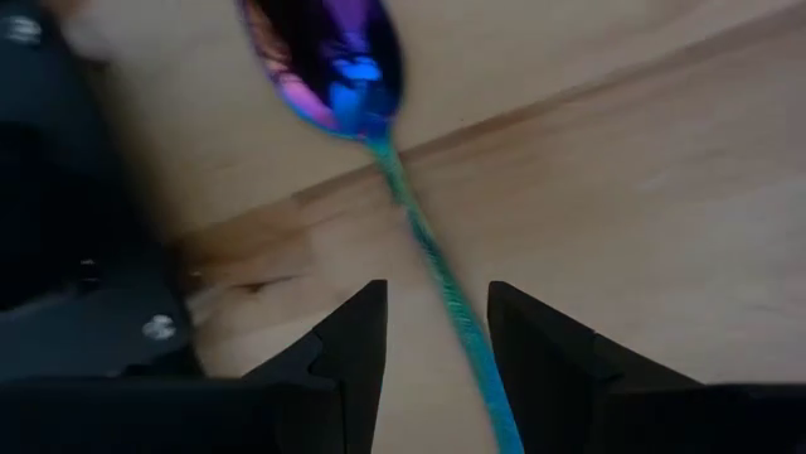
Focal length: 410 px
**Question:** Project the fingertip-to-spoon vector onto the approach axis: how long is it? Answer in m. Round it. Leave out the unit.
**Answer:** 0.04

**Question:** You're looking through the wrist camera. How would you move to aim straight at the spoon? Answer in m. Round it. Leave out the unit. Use signs: + is left and up.
**Answer:** [0.04, 0.07]

